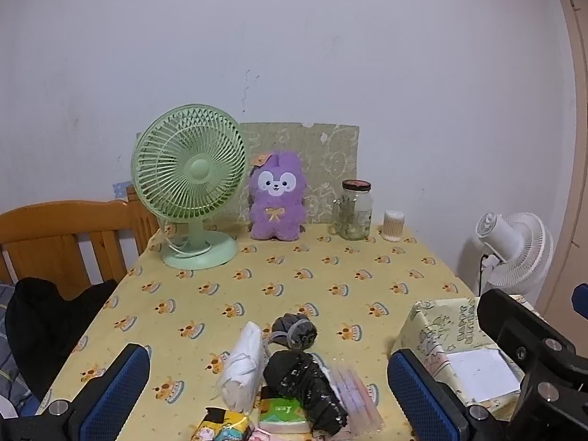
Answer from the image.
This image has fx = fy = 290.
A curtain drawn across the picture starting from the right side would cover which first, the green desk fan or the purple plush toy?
the purple plush toy
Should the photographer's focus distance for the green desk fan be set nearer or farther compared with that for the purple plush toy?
nearer
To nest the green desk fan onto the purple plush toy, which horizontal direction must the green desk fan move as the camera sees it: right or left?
right
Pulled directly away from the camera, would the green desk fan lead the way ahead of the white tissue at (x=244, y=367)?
yes
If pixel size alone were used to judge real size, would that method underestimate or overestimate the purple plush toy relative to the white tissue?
underestimate
